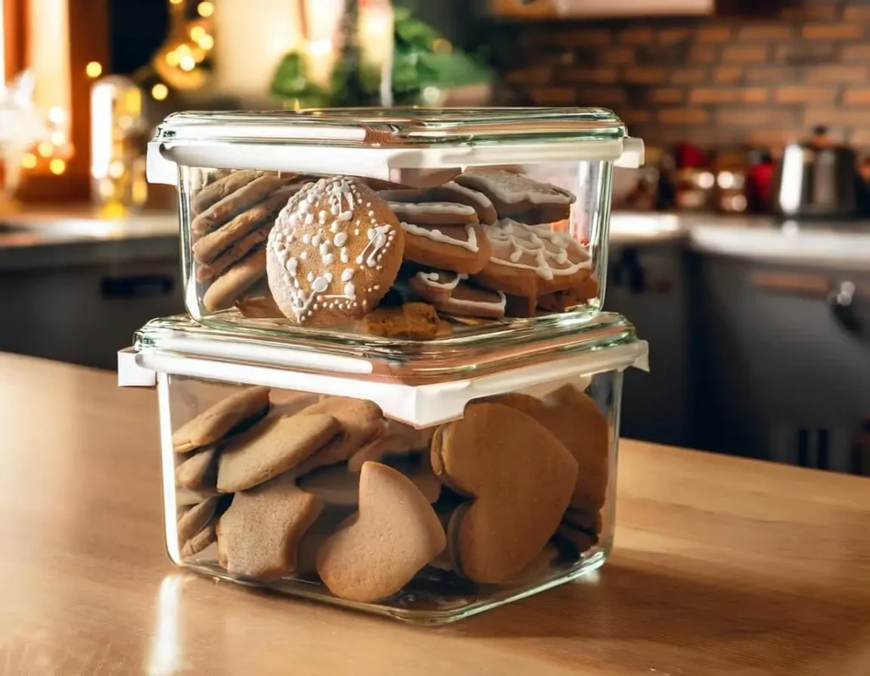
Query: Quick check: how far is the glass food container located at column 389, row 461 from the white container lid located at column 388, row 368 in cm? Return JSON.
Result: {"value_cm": 4.0}
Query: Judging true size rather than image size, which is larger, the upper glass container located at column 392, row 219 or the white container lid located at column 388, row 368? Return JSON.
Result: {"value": "white container lid"}
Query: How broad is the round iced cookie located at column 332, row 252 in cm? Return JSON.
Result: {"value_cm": 6.2}
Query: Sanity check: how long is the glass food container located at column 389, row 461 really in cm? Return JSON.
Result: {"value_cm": 18.9}
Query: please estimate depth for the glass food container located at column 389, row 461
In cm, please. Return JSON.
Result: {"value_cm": 78.5}
